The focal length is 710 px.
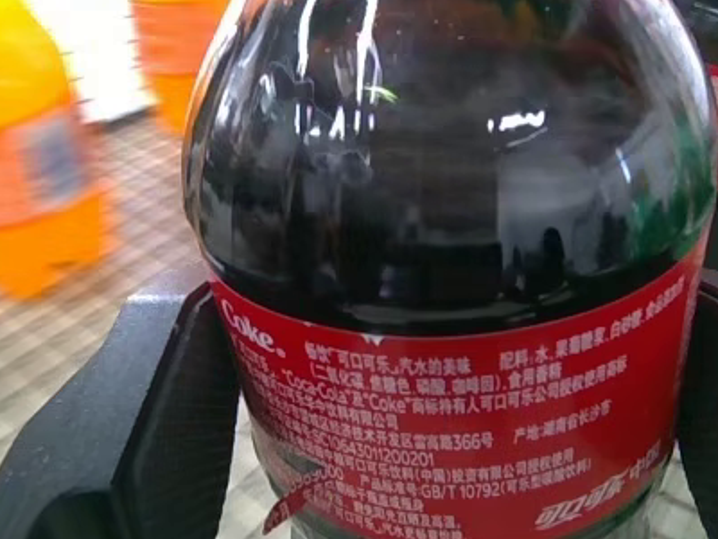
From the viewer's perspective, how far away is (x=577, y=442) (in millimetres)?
67

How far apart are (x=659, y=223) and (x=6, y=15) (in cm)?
20.5

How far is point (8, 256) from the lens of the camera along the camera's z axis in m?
0.23

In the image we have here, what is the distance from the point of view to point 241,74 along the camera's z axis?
2.73 inches

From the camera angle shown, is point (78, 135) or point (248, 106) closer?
point (248, 106)

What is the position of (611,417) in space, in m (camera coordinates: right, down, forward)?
(0.024, 0.014, 0.068)

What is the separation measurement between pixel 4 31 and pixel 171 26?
3.99 inches

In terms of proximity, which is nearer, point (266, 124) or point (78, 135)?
point (266, 124)

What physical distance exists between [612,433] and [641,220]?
0.02 meters

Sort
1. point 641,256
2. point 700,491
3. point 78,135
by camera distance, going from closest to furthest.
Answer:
point 641,256, point 700,491, point 78,135

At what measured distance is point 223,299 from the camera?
0.07 m

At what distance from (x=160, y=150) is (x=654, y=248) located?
303 mm

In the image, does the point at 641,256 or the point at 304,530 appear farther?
the point at 304,530

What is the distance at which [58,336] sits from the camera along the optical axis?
0.24 meters

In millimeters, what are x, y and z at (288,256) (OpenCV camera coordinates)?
(-6, -1, 63)

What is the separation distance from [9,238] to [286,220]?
0.643 feet

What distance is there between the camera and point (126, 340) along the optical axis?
7.4 cm

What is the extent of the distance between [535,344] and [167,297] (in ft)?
0.14

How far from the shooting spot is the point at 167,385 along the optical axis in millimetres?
69

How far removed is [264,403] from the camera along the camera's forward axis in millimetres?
75

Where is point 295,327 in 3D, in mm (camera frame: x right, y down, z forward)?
(-6, 5, 65)

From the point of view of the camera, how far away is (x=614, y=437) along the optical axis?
70mm

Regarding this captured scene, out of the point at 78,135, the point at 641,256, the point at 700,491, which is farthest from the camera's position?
the point at 78,135
